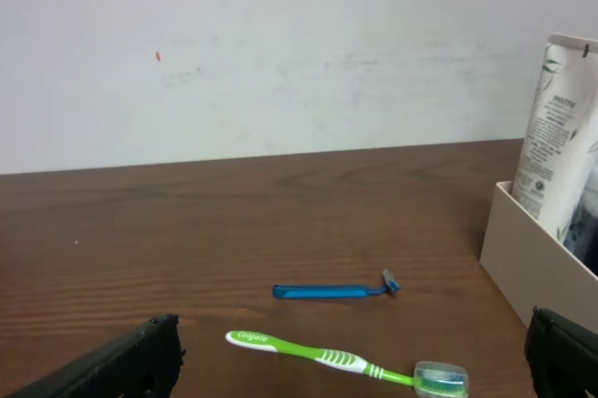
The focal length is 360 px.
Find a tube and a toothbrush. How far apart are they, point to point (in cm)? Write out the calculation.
Tube: pixel (587, 65), depth ≈ 23.7 cm
Toothbrush: pixel (438, 380), depth ≈ 24.8 cm
Offset across the image ≈ 23.3 cm
Depth offset = 24.8 - 23.7 = 1.1 cm
Distance = √(offset across the image² + depth offset²) = √(23.3² + 1.1²) = 23.3 cm
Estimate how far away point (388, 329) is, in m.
0.302
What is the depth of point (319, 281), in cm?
35.5
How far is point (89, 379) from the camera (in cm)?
6.1
